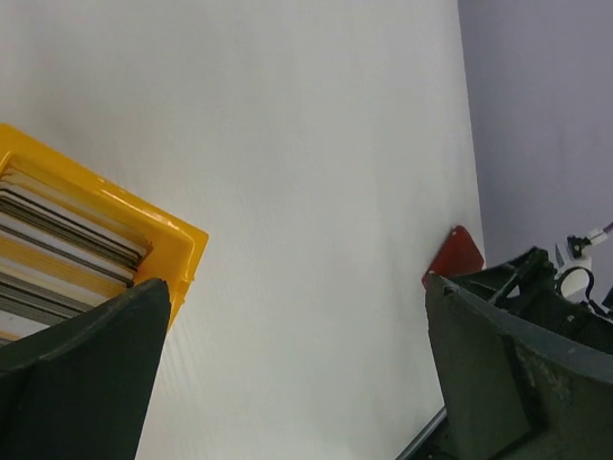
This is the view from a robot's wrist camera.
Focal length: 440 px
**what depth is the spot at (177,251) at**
25.5cm

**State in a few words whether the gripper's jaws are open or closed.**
Open, with nothing between them

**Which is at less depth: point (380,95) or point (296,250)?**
Point (296,250)

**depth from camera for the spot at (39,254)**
23.5cm

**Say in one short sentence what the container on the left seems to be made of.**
It seems to be made of smooth, hard plastic.

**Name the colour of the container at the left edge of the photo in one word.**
Yellow

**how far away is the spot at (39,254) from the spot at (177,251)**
7.3cm

